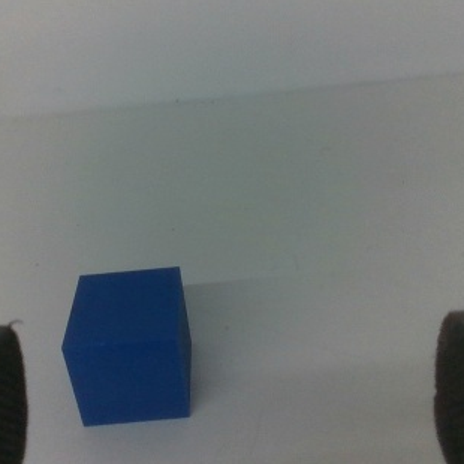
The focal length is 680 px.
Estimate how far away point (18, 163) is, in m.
0.56
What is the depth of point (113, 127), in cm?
59.6
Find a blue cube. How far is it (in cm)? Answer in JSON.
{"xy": [129, 345], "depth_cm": 28.7}
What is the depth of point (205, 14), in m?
0.58
